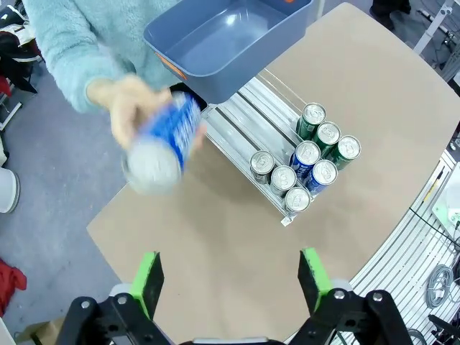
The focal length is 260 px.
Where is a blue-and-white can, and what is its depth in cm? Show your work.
Position in the image: (323, 174)
Endpoints: (312, 169), (328, 185)
Apparent span = √((328 - 312)² + (185 - 169)²) = 23 px
Actual span ≈ 4.5 cm
Distance = focal length × actual span / apparent span = 260 × 4.5 / 23 = 50.9 cm
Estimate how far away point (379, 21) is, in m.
1.687
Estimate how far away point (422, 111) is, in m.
0.637
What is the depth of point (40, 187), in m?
1.729
